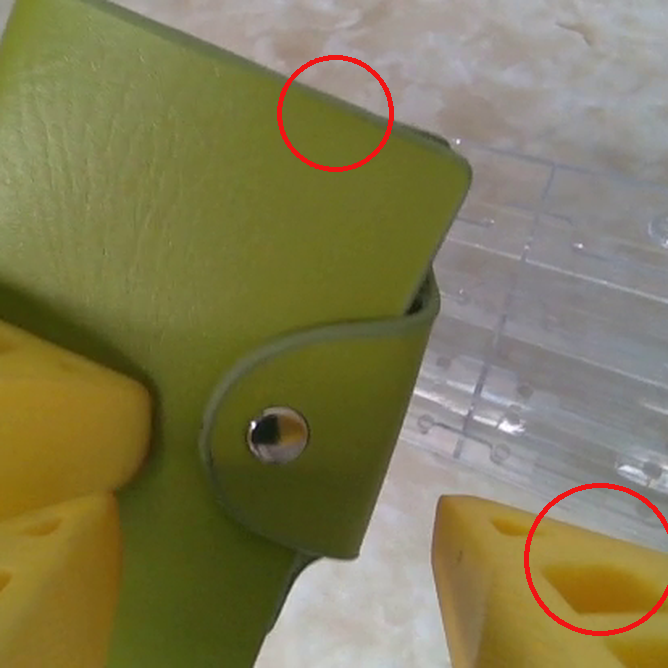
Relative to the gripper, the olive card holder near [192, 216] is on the left.
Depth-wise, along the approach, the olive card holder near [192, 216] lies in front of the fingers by 1.0 inches.
